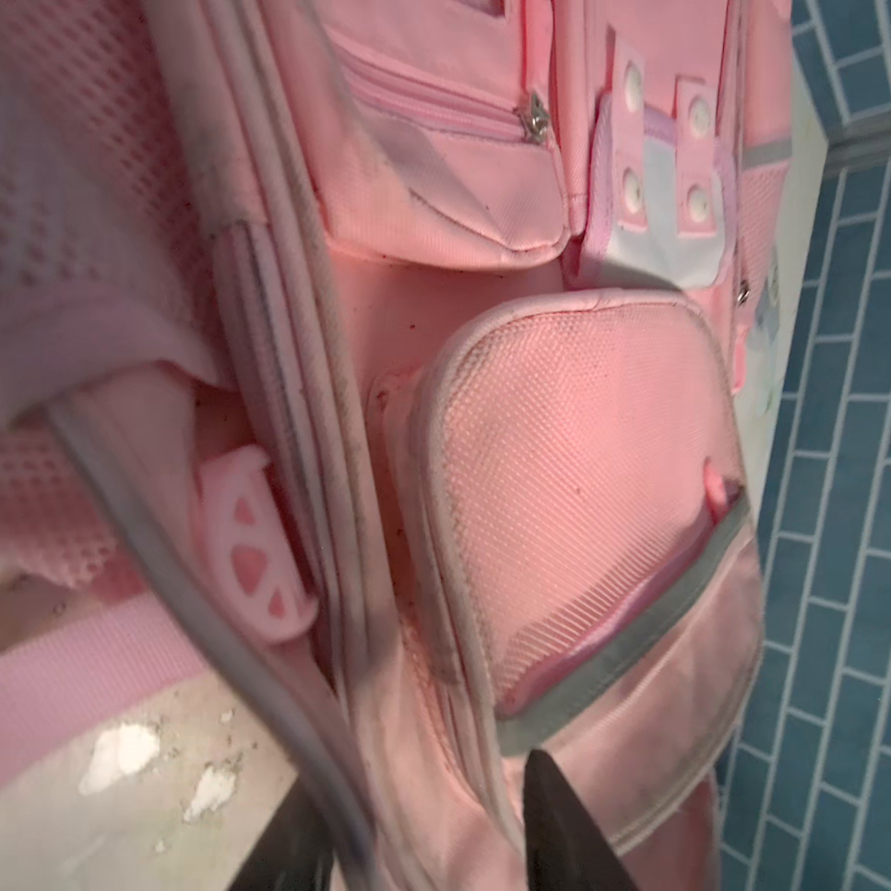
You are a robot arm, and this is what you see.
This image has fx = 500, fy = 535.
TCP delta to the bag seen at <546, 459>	3.6 cm right, 3.0 cm up, 6.9 cm forward
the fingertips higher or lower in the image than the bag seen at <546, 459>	lower
